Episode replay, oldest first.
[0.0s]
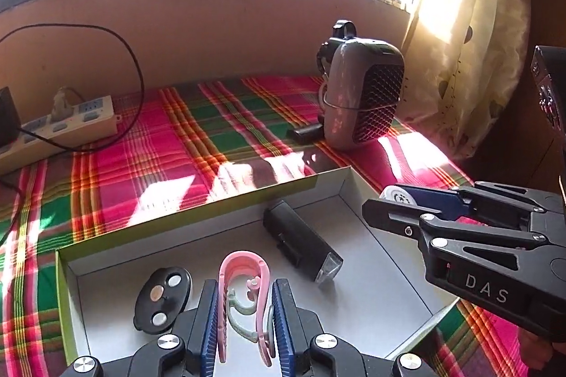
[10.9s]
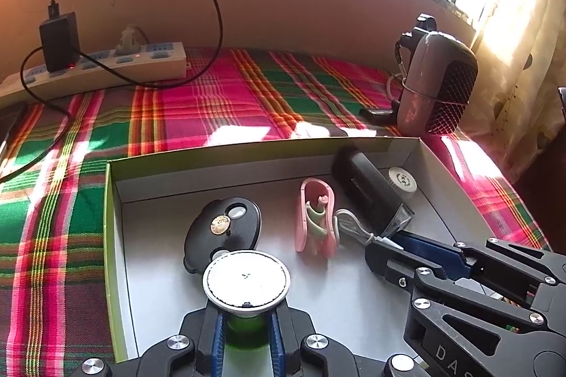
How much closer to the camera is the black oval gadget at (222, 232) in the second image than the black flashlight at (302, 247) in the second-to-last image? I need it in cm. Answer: 4.7 cm
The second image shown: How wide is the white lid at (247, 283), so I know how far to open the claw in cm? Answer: approx. 3.3 cm
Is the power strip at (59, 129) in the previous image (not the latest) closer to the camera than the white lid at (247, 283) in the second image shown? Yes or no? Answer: no
